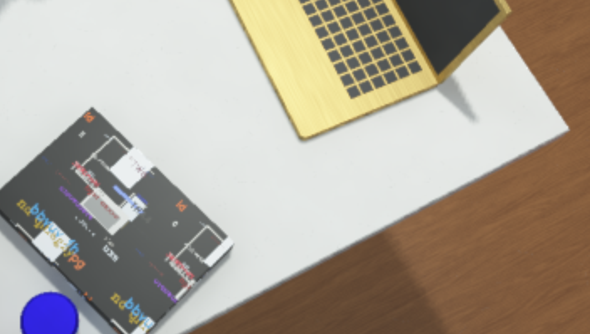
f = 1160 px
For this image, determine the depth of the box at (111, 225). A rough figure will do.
1.4 meters.
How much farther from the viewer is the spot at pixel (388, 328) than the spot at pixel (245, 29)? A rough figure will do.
0.7 meters.
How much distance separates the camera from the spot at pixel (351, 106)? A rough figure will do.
1.6 meters.
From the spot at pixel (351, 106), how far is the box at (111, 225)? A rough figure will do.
0.4 meters.
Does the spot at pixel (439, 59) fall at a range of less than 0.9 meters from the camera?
Nope.
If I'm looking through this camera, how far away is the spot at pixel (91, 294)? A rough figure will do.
1.4 meters.
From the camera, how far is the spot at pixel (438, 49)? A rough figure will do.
1.6 meters.
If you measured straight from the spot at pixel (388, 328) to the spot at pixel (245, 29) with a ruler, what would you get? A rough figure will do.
0.9 meters.
